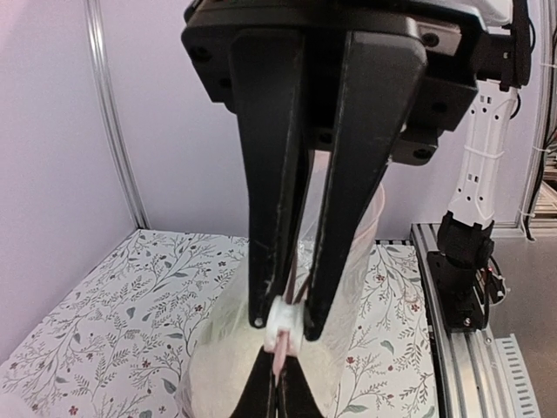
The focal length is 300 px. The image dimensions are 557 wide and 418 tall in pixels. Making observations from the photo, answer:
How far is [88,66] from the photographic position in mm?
584

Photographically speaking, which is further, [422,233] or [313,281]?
[422,233]

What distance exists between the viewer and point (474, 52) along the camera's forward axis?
7.0cm

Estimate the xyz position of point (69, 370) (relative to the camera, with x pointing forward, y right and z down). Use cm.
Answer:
(35.2, -33.8, 27.0)

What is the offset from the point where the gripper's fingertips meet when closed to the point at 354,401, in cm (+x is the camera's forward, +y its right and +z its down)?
(20.9, 9.7, 18.9)

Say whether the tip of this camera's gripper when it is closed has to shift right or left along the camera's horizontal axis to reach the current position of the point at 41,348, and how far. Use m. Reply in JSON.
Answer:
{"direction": "left", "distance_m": 0.435}

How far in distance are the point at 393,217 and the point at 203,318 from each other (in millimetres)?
462

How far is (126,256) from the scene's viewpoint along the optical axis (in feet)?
2.134

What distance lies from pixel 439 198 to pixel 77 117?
0.859 m

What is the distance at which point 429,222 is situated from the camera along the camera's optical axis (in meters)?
0.631

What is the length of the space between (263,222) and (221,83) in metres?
0.052

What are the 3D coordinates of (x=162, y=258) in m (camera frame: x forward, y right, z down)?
(0.632, -0.256, 0.120)

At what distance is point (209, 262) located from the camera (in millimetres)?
604

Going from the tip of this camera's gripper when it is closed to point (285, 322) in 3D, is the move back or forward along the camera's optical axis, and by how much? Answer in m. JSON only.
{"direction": "back", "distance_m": 0.021}

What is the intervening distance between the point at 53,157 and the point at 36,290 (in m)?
0.288

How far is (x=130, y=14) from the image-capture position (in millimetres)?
555

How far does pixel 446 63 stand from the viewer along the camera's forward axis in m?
0.076

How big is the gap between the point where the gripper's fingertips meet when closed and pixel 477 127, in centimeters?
36.9

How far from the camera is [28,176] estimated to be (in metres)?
0.456

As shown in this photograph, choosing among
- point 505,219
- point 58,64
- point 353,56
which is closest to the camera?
point 353,56

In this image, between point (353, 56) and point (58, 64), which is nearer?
point (353, 56)

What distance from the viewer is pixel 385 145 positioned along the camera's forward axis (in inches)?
2.48

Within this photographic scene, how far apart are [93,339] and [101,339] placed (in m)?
0.017

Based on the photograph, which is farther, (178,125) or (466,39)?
(178,125)

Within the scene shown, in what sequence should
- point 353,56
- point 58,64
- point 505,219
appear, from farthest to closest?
1. point 505,219
2. point 58,64
3. point 353,56

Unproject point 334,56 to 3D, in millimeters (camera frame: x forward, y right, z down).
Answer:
(72, 16, -40)
